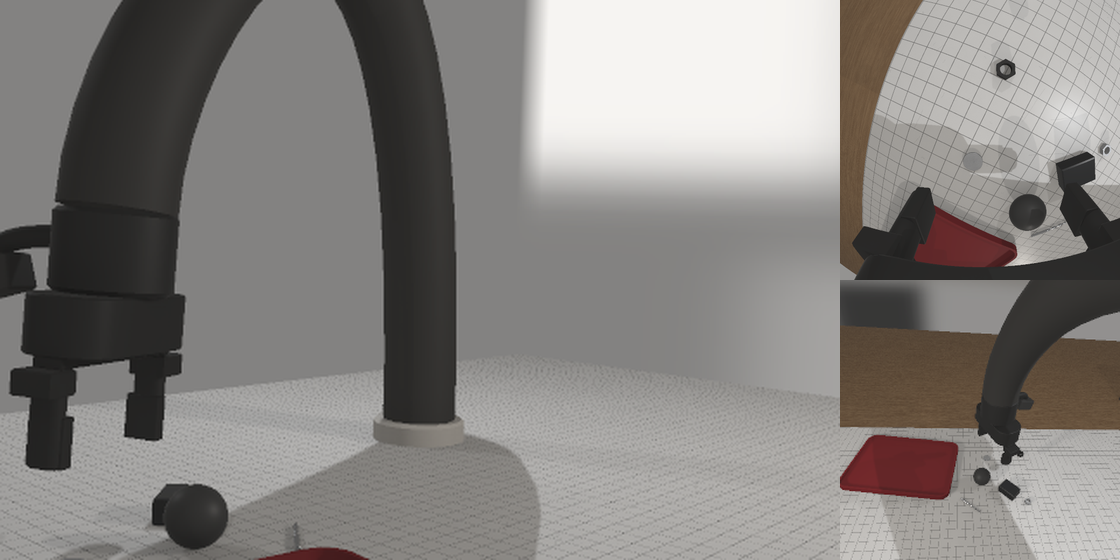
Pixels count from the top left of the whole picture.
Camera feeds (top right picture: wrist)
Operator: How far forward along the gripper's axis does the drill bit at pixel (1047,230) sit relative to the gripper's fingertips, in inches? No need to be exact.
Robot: Approximately 2 inches.
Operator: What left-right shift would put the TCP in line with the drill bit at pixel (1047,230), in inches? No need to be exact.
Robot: Probably 3 inches right.
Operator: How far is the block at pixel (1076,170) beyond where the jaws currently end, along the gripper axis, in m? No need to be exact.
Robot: Close to 0.04 meters.
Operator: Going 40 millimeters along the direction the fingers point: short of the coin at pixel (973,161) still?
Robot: yes
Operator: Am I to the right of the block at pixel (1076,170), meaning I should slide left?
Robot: no
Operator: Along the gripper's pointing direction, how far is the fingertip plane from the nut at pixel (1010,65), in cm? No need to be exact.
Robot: 6 centimeters more.
